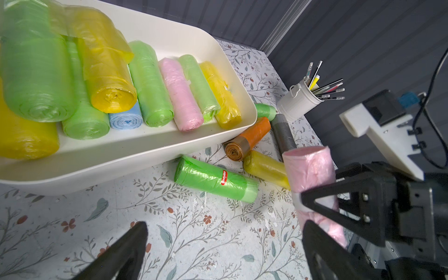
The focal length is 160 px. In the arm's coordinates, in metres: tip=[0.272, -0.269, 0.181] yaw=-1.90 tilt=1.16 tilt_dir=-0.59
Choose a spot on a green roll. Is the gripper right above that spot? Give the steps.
Green roll: pixel (216, 179)
Going straight down, the gripper lands at: (162, 245)
Error right in the picture ≈ 0.058 m
Error up in the picture ≈ 0.084 m
Picture right, in the arm's axes = (cos(yaw), sin(yaw)) = (cos(-1.90), sin(-1.90)) = (-0.323, -0.946)
Picture up, in the arm's axes = (-sin(yaw), cos(yaw)) = (0.946, -0.323)
Move = error right × picture right + error up × picture up = 0.058 × (-0.323, -0.946) + 0.084 × (0.946, -0.323) = (0.061, -0.082) m
New position = tip + move = (0.272, -0.269) + (0.061, -0.082) = (0.333, -0.351) m
Length of the move = √(0.061² + (-0.082)²) = 0.102 m
Lined up (within 0.02 m)? 0.102 ≥ 0.02, so no
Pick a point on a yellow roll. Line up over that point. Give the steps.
Yellow roll: pixel (264, 167)
Going straight down, the gripper lands at: (162, 245)
Error right in the picture ≈ 0.167 m
Error up in the picture ≈ 0.129 m
Picture right, in the arm's axes = (cos(yaw), sin(yaw)) = (cos(-1.90), sin(-1.90)) = (-0.323, -0.946)
Picture up, in the arm's axes = (-sin(yaw), cos(yaw)) = (0.946, -0.323)
Move = error right × picture right + error up × picture up = 0.167 × (-0.323, -0.946) + 0.129 × (0.946, -0.323) = (0.068, -0.200) m
New position = tip + move = (0.272, -0.269) + (0.068, -0.200) = (0.340, -0.469) m
Length of the move = √(0.068² + (-0.200)²) = 0.211 m
Lined up before moving (within 0.02 m)? 0.211 ≥ 0.02, so no
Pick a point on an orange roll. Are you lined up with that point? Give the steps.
Orange roll: pixel (250, 138)
Going straight down, the gripper lands at: (162, 245)
Error right in the picture ≈ 0.132 m
Error up in the picture ≈ 0.183 m
Picture right, in the arm's axes = (cos(yaw), sin(yaw)) = (cos(-1.90), sin(-1.90)) = (-0.323, -0.946)
Picture up, in the arm's axes = (-sin(yaw), cos(yaw)) = (0.946, -0.323)
Move = error right × picture right + error up × picture up = 0.132 × (-0.323, -0.946) + 0.183 × (0.946, -0.323) = (0.130, -0.184) m
New position = tip + move = (0.272, -0.269) + (0.130, -0.184) = (0.402, -0.453) m
Length of the move = √(0.130² + (-0.184)²) = 0.225 m
Lined up (within 0.02 m)? 0.225 ≥ 0.02, so no
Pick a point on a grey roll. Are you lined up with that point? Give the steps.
Grey roll: pixel (282, 133)
Going straight down, the gripper lands at: (162, 245)
Error right in the picture ≈ 0.262 m
Error up in the picture ≈ 0.249 m
Picture right, in the arm's axes = (cos(yaw), sin(yaw)) = (cos(-1.90), sin(-1.90)) = (-0.323, -0.946)
Picture up, in the arm's axes = (-sin(yaw), cos(yaw)) = (0.946, -0.323)
Move = error right × picture right + error up × picture up = 0.262 × (-0.323, -0.946) + 0.249 × (0.946, -0.323) = (0.151, -0.328) m
New position = tip + move = (0.272, -0.269) + (0.151, -0.328) = (0.423, -0.597) m
Length of the move = √(0.151² + (-0.328)²) = 0.361 m
Lined up (within 0.02 m)? 0.361 ≥ 0.02, so no
